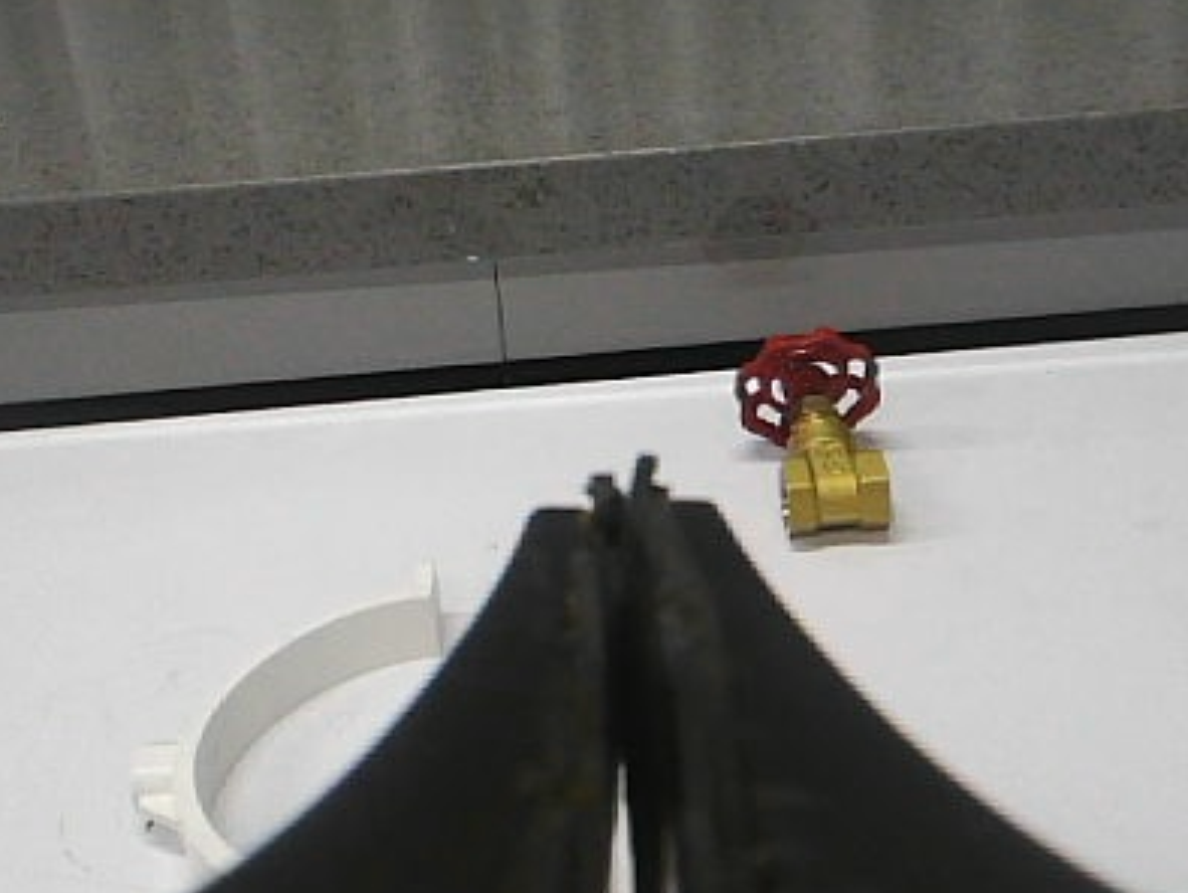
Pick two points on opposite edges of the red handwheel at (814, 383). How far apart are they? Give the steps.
True size: about 4.9 cm
Edge pixels: (740, 398), (876, 371)
Size in pixels = sqrt((876 - 740)^2 + (398 - 371)^2) = 139 px
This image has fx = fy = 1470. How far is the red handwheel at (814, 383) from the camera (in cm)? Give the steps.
Depth = focal length * true size / size in pixels = 1470 * 4.9 / 139 = 51.8 cm
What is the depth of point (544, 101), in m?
0.63
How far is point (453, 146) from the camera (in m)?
0.58
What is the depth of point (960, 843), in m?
0.07
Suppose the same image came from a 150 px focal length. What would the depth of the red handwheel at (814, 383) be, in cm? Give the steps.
Depth = focal length * true size / size in pixels = 150 * 4.9 / 139 = 5.3 cm
